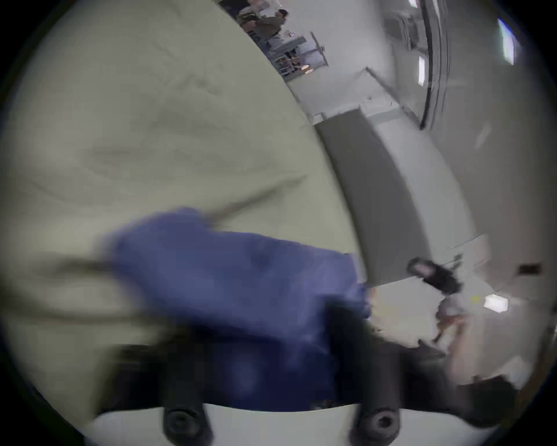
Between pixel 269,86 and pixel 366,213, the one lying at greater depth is pixel 366,213.
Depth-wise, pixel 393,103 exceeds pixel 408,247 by one hundred seventy-three inches.
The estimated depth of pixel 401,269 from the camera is thirty-one inches.
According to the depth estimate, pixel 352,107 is two hundred forty-five inches from the camera.
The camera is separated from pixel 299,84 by two hundred fourteen inches.
